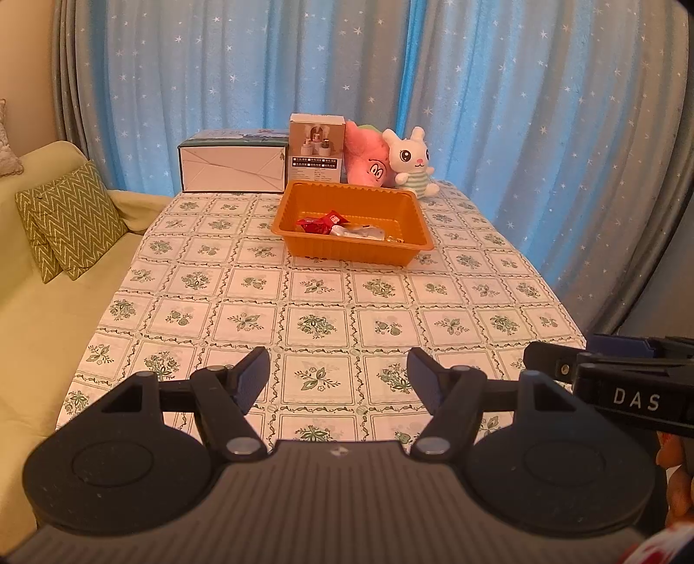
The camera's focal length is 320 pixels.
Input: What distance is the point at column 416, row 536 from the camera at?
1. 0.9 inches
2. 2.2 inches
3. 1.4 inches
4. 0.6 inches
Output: 3.
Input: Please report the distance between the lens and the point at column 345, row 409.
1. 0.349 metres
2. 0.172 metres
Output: 1.
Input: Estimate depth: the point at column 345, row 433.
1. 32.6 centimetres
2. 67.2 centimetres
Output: 1.
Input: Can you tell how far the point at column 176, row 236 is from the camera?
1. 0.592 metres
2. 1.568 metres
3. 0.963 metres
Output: 1.
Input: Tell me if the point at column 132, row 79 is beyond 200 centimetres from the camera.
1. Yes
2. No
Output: 2.
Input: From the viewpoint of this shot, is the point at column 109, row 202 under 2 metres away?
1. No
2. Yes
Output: 2.
